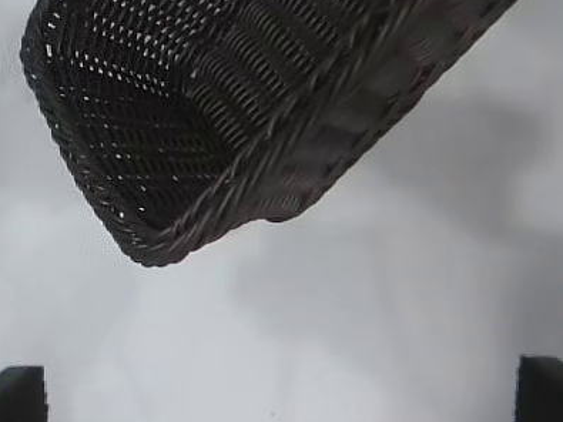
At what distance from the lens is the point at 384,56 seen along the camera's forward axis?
0.869 ft

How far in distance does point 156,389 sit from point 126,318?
52 mm

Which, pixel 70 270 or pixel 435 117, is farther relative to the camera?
pixel 70 270

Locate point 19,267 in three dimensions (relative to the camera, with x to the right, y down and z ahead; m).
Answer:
(-0.190, 0.041, 0.525)

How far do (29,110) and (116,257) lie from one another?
6.86 inches

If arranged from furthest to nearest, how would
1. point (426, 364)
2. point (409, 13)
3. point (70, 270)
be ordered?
point (70, 270) → point (426, 364) → point (409, 13)

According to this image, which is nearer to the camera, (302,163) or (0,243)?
(302,163)

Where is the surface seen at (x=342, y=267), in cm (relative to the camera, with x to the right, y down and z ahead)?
(3.0, 2.7, 35.4)

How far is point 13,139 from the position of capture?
57.0cm

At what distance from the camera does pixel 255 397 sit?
0.37 m

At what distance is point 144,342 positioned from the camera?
42.7 cm

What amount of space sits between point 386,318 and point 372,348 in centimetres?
1.5

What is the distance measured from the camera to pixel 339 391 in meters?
0.34

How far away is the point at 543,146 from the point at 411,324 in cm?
9.5

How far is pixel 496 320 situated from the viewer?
0.30 metres

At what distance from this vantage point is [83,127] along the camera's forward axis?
14.15 inches

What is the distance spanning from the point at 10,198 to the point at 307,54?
0.28 m

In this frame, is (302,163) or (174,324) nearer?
(302,163)

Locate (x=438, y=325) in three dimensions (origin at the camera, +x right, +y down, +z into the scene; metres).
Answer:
(0.068, 0.050, 0.319)

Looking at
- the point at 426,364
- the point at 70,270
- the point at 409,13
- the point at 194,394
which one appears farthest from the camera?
the point at 70,270

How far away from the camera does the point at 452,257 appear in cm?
32.3

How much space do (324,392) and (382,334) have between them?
0.134 ft

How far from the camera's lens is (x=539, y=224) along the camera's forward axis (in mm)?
306
